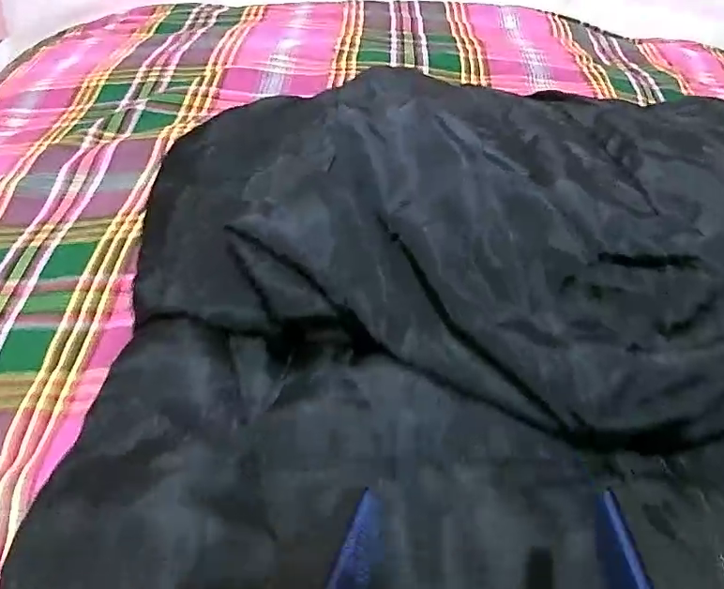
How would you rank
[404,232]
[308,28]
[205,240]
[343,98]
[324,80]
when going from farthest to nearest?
[308,28] > [324,80] > [343,98] > [205,240] > [404,232]

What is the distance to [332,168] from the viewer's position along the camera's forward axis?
251 mm

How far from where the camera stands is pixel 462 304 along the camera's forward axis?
0.212 m

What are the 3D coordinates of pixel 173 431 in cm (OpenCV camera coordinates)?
(-6.9, 4.7, 19.7)

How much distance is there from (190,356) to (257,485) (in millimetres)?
68

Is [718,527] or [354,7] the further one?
[354,7]

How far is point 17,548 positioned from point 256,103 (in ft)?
0.867

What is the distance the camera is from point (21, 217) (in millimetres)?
370

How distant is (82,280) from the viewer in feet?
1.038

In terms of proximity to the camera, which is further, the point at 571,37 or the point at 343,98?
the point at 571,37

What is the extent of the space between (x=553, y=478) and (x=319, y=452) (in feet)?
0.265

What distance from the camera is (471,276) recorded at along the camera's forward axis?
0.216m

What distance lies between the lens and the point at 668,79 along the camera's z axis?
0.618 meters

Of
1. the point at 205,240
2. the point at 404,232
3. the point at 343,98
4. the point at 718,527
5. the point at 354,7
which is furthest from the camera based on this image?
the point at 354,7

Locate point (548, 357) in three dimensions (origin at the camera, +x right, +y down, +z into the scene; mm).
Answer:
(65, 22, 194)

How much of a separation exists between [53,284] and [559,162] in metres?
0.288

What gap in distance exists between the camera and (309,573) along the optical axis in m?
0.084

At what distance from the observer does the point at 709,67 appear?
66.3 cm

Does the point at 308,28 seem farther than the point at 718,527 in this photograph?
Yes

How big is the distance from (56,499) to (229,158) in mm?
191

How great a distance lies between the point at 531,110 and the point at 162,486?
0.224 meters

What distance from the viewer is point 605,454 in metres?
0.191

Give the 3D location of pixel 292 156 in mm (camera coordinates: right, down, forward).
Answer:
(-34, -64, 263)
